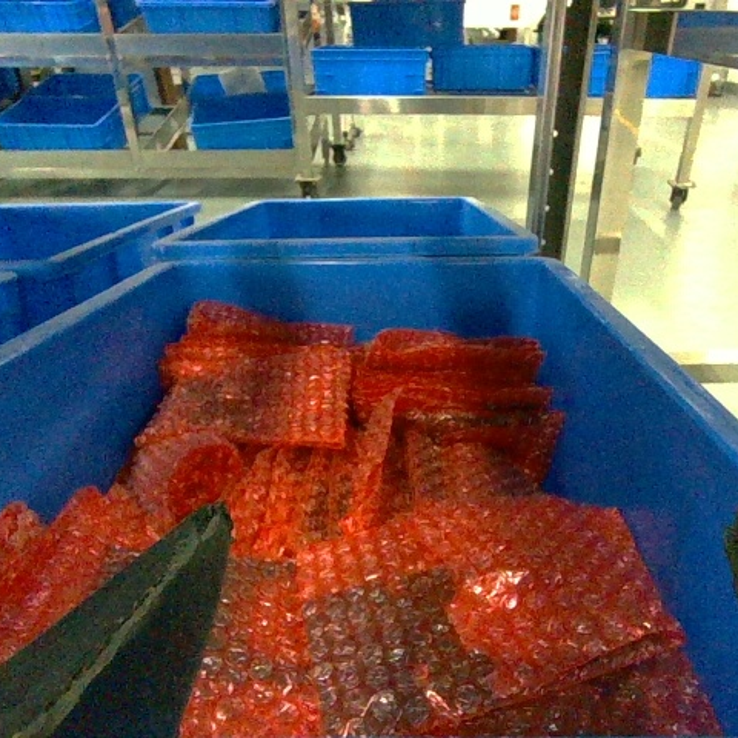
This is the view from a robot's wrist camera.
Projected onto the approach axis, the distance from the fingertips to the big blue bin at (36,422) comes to 19 cm.
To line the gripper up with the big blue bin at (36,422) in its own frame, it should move 22 cm left and 11 cm down.
